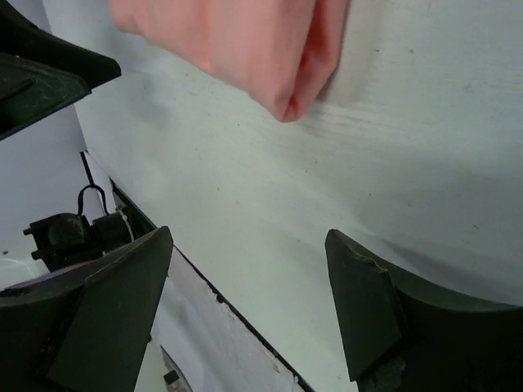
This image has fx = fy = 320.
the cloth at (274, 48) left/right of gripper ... right
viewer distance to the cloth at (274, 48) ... 12.2cm
